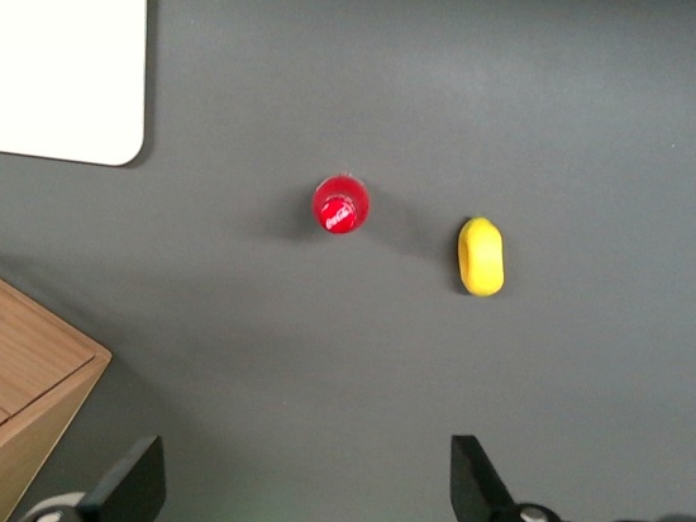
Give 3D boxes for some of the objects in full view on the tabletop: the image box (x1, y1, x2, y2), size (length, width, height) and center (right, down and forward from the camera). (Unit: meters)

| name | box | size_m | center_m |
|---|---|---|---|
| red bottle | [313, 174, 370, 234] | [0.046, 0.040, 0.180] | [-0.004, -0.060, 0.453] |
| yellow object | [458, 217, 504, 296] | [0.078, 0.041, 0.051] | [0.139, -0.007, 0.533] |

